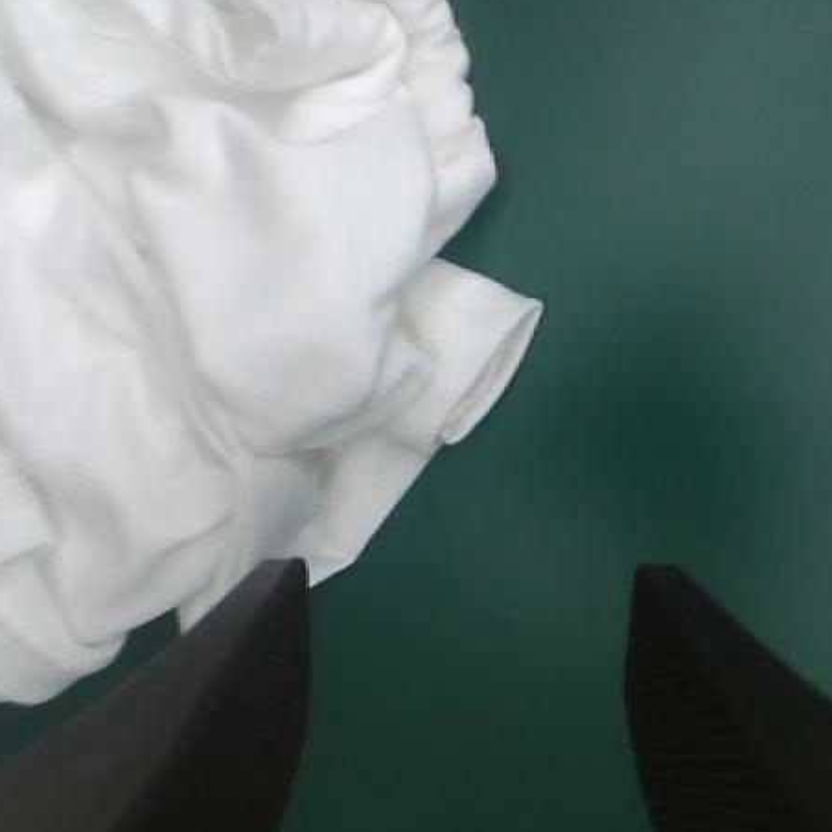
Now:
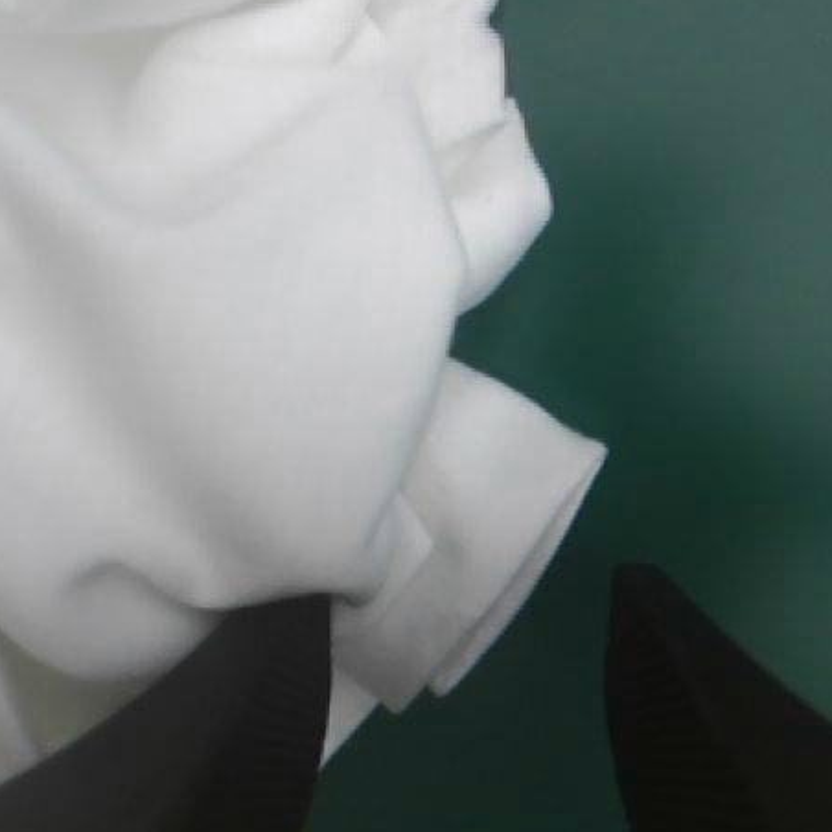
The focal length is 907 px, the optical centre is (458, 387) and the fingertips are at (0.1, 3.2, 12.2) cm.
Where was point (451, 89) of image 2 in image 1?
[440, 110]
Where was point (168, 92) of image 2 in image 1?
[300, 116]
